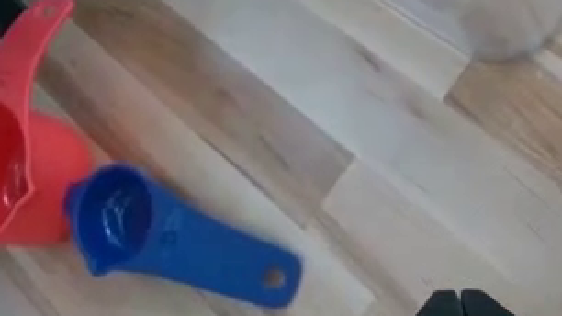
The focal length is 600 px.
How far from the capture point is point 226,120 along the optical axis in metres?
0.327

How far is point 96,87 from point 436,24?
0.208m

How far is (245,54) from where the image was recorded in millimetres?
329

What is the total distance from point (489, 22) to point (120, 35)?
8.61 inches

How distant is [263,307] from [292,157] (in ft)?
0.247

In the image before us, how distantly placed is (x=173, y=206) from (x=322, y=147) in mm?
78

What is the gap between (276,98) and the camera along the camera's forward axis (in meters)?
0.313

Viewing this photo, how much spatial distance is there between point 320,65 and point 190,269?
11.8 centimetres

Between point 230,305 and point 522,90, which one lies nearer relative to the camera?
point 522,90

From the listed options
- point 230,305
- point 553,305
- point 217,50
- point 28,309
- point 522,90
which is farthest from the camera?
point 28,309

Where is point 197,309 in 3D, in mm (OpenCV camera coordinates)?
(-42, 78, 315)

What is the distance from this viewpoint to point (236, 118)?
1.063 feet

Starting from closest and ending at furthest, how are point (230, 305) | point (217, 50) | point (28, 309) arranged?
point (230, 305) < point (217, 50) < point (28, 309)

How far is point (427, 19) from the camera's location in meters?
0.277

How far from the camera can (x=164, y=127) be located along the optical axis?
34.8 centimetres

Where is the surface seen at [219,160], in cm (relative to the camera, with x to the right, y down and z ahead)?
(-3.0, 0.2, 32.5)

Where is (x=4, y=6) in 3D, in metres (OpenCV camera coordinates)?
(-0.145, -0.080, 0.368)

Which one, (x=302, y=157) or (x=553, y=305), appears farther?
(x=302, y=157)

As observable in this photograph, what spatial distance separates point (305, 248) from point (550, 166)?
120 millimetres

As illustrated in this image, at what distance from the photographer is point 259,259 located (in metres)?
0.288

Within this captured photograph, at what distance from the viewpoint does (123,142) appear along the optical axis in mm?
362

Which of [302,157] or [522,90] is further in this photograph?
[302,157]

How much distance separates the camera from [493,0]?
0.261 meters
